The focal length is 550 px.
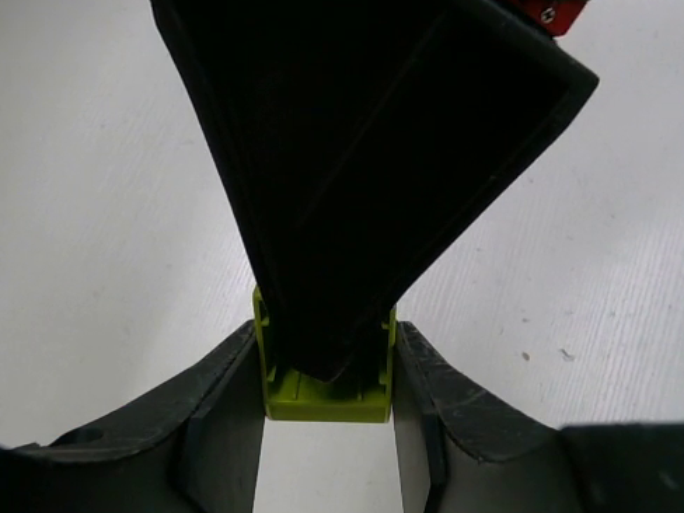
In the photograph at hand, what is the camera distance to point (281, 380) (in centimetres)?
13.6

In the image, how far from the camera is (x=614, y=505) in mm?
30

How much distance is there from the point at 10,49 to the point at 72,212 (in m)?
0.153

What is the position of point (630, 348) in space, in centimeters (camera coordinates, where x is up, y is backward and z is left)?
(-6.3, -36.7, -19.6)

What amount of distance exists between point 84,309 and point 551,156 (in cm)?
35.2

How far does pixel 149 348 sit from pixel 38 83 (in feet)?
0.752

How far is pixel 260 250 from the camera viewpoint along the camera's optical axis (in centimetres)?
10.7

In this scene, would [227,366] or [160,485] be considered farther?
[227,366]

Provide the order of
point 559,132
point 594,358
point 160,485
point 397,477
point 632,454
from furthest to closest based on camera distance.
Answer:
point 594,358 > point 397,477 > point 559,132 > point 160,485 > point 632,454

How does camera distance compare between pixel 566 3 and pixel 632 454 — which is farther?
pixel 566 3

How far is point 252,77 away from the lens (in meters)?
0.090

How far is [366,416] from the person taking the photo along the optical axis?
0.139 meters

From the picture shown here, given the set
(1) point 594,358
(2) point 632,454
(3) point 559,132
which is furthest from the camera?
(1) point 594,358

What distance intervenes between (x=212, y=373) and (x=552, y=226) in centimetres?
34.1

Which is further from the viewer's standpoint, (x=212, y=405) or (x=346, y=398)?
(x=346, y=398)

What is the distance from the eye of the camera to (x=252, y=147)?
9.6cm

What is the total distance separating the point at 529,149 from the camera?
8.6 centimetres

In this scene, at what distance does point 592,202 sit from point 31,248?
15.87 inches

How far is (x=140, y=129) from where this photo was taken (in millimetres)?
414

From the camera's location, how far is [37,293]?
1.239 feet

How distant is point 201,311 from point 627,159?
1.085ft

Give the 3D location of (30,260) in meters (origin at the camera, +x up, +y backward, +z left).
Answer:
(-0.002, -0.384, 0.219)

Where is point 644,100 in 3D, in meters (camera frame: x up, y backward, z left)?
(0.121, -0.422, -0.234)
